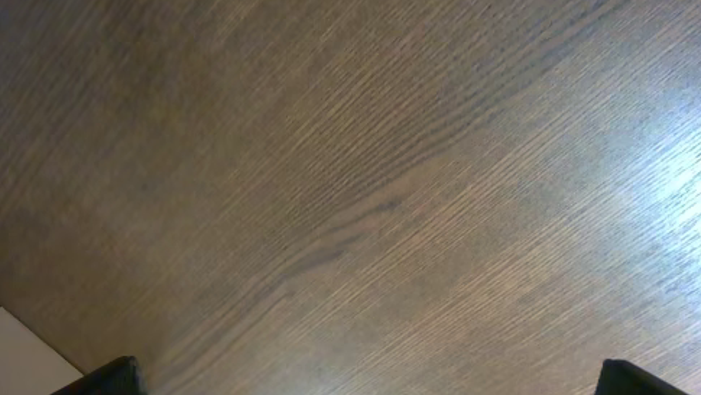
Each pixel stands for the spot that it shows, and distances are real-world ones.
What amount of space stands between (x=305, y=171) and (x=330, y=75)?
0.058 m

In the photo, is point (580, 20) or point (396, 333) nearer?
point (580, 20)

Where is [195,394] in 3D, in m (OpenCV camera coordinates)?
(-0.115, 0.147, 0.353)

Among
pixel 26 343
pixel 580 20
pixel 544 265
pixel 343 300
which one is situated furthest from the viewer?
pixel 26 343

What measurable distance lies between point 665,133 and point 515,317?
0.138m

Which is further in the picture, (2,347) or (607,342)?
(2,347)

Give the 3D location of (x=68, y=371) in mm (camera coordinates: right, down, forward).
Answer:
(-208, 129, 353)

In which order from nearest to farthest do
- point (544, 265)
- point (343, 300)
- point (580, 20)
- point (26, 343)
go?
point (580, 20)
point (544, 265)
point (343, 300)
point (26, 343)

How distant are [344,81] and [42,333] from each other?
0.293 metres

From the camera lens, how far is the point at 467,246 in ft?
0.929

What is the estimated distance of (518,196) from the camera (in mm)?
269

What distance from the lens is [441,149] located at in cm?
26.7

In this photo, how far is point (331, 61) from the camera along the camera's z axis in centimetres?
26.0

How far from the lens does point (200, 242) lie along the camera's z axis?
309 mm

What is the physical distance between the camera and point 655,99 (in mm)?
241

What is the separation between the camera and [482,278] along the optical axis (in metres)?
0.289

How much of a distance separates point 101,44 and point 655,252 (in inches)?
13.56

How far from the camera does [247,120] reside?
27.8cm

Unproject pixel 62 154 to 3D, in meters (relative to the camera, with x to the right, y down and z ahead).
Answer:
(-0.180, -0.027, 0.302)

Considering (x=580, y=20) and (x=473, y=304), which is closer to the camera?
(x=580, y=20)

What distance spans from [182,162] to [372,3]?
14.6cm

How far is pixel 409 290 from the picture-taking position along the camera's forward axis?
0.299m

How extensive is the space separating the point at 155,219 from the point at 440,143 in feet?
0.613
